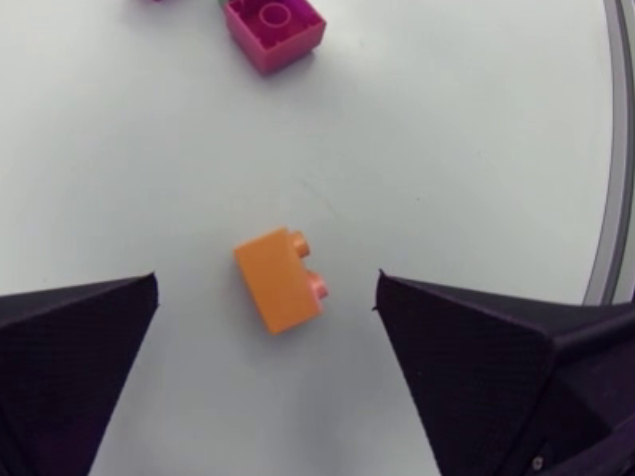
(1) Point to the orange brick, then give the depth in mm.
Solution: (281, 280), 115mm
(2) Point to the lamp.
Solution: I don't see any lamp in this image.
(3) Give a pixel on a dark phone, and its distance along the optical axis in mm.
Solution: I'd need a view that shows the dark phone, and this one doesn't.
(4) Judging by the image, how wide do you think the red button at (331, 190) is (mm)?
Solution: I can't tell, because I don't see any red button.
